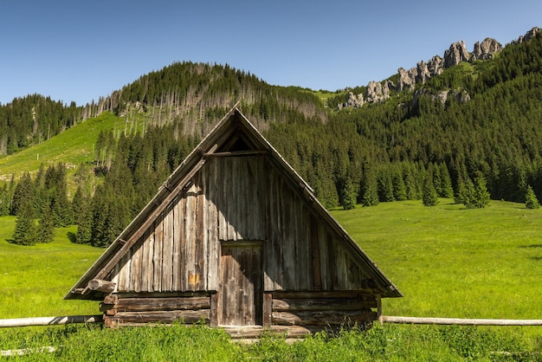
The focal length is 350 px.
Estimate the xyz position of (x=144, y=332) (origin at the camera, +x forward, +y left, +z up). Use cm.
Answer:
(935, 337, -403)

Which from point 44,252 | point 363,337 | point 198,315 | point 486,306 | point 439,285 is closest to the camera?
point 363,337

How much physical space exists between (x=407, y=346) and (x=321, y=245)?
3505 millimetres

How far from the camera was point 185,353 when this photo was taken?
7.73 m

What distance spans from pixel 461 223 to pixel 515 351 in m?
49.5

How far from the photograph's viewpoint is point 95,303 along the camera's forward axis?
21453 millimetres

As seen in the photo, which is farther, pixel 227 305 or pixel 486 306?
pixel 486 306

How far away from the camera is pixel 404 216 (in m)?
69.0

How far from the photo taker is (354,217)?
7762cm

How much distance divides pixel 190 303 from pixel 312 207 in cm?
491

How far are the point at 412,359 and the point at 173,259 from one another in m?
7.31

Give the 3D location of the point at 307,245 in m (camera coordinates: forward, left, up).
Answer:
(10.95, -1.14, -2.01)

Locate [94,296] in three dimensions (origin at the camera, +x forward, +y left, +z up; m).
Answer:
(11.69, 5.85, -3.83)

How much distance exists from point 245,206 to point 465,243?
35541mm

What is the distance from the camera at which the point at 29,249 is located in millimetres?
64125

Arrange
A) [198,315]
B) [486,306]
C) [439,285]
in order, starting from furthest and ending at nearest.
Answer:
[439,285]
[486,306]
[198,315]

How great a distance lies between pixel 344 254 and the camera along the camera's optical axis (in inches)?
424

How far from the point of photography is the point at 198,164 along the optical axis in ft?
37.8

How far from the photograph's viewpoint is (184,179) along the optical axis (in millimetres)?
11438

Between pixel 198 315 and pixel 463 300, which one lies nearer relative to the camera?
pixel 198 315

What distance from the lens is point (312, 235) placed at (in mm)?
10984

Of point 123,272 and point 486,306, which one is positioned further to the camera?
point 486,306

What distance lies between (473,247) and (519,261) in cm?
775
